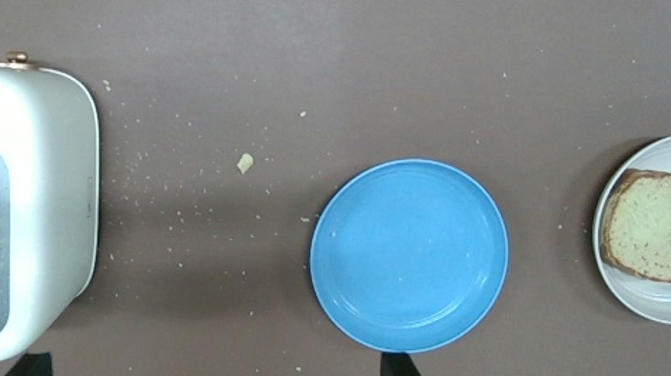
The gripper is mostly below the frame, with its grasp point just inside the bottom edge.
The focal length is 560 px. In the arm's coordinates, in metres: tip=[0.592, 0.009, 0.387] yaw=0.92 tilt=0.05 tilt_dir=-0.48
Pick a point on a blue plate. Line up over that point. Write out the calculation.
Blue plate: pixel (409, 256)
Spot straight below the gripper: (240, 164)
Gap right in the picture: about 0.170 m
Gap up in the picture: about -0.098 m
Picture right, in the arm's axes = (cos(yaw), sin(yaw)) = (cos(0.92), sin(0.92)) = (0.606, 0.796)
Picture up, in the arm's axes = (-sin(yaw), cos(yaw)) = (-0.796, 0.606)
Move = gap right * picture right + gap up * picture up = 0.170 * (0.606, 0.796) + (-0.098) * (-0.796, 0.606) = (0.181, 0.076) m
Goal = tip + move = (0.592, 0.009) + (0.181, 0.076) = (0.773, 0.085) m
Distance to move = sqrt(0.181^2 + 0.076^2) = 0.196 m
Lined up before the move (within 0.02 m)? 0.196 >= 0.02, so no
